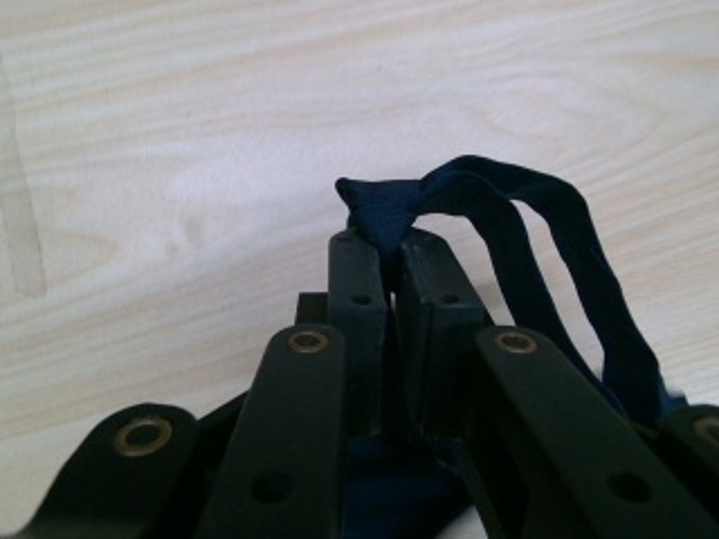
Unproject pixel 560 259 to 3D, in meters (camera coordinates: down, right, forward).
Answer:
(-0.003, 0.063, 0.155)

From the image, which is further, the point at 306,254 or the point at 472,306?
the point at 306,254

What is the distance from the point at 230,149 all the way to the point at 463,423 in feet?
0.380

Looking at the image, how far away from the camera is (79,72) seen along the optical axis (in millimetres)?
161

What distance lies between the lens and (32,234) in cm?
15.2

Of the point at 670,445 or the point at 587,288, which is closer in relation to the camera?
the point at 670,445

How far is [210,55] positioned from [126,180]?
51mm

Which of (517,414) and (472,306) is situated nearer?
(517,414)

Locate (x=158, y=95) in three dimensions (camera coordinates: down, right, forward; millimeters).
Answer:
(-58, -67, 161)

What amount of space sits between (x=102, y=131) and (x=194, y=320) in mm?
70

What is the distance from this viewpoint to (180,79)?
0.162m

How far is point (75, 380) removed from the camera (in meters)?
0.145

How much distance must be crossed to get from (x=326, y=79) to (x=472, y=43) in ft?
0.169

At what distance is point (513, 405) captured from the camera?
6.3cm

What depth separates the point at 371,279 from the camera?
93mm

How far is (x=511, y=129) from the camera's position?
6.38 inches

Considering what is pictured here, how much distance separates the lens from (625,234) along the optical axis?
6.20 inches
